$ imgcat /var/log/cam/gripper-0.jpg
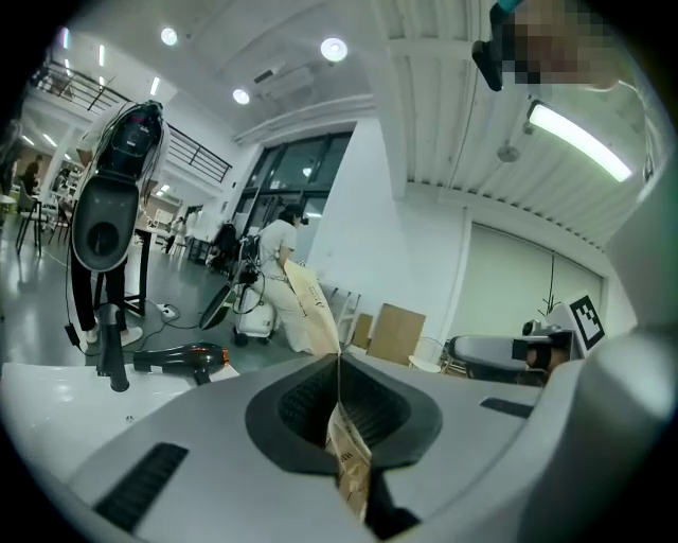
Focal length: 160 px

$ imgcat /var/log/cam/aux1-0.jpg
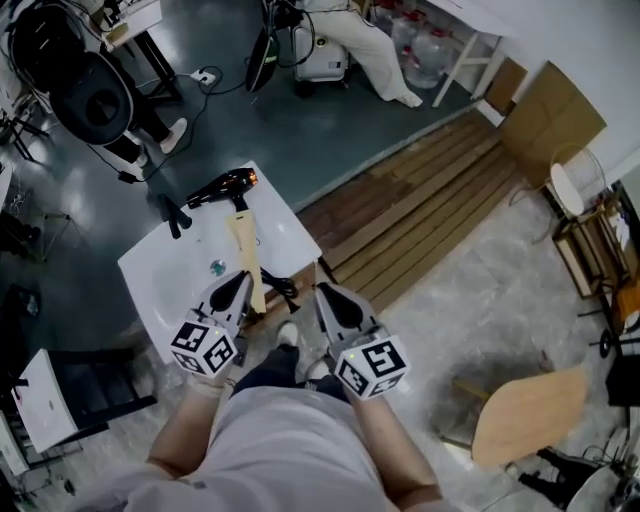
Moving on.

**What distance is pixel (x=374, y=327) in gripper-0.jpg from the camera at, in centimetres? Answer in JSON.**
{"answer_cm": 223}

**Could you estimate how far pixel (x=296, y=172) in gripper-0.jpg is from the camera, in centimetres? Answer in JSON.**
{"answer_cm": 396}

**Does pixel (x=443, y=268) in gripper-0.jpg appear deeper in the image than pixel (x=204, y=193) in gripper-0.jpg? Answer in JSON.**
{"answer": false}

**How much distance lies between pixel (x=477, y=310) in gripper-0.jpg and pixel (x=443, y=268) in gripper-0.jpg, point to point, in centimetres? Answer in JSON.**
{"answer_cm": 82}

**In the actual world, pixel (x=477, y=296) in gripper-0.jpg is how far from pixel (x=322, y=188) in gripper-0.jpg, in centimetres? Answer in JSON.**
{"answer_cm": 357}

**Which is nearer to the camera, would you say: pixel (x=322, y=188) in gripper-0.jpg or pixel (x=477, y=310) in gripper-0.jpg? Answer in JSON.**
{"answer": "pixel (x=477, y=310) in gripper-0.jpg"}

